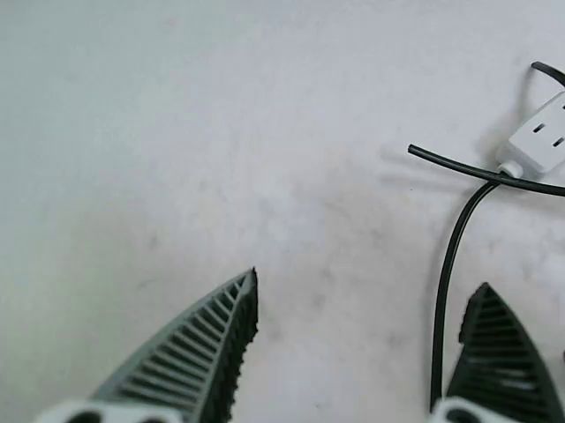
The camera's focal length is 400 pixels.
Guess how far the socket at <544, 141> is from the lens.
7.2in.
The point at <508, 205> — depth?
7.4in.
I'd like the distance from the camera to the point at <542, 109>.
7.4in.
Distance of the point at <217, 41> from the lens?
9.5in.
